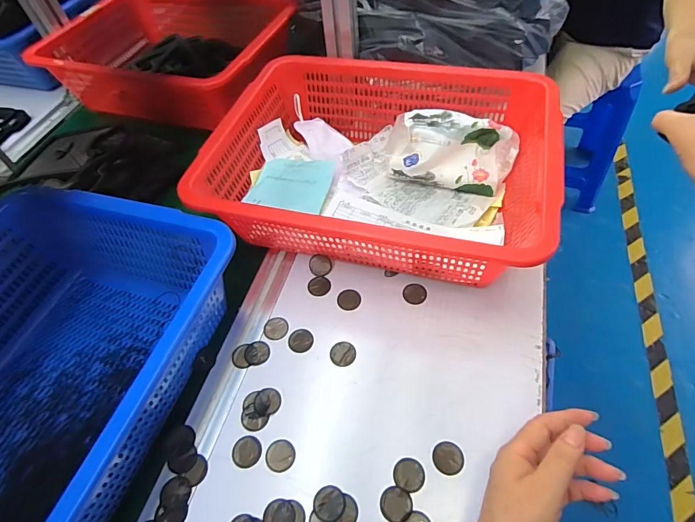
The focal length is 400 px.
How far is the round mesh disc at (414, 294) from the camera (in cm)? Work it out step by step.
Endpoints: (402, 294), (427, 294)
Physical size ≈ 2.9 cm
Size in pixels = 427 - 402 = 25 px
Depth = focal length · physical size / size in pixels = 400 · 2.9 / 25 = 46.4 cm
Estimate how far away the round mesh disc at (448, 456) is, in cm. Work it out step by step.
Endpoints: (448, 441), (448, 475)
Physical size ≈ 3.2 cm
Size in pixels = 475 - 441 = 34 px
Depth = focal length · physical size / size in pixels = 400 · 3.2 / 34 = 37.6 cm
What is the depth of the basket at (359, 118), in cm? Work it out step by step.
Endpoints: (187, 168), (563, 201)
Physical size ≈ 49.0 cm
Size in pixels = √((563 - 187)² + (201 - 168)²) = 377 px
Depth = focal length · physical size / size in pixels = 400 · 49.0 / 377 = 52.0 cm
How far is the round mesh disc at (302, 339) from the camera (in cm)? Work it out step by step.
Endpoints: (288, 341), (313, 341)
Physical size ≈ 2.8 cm
Size in pixels = 313 - 288 = 25 px
Depth = focal length · physical size / size in pixels = 400 · 2.8 / 25 = 44.8 cm
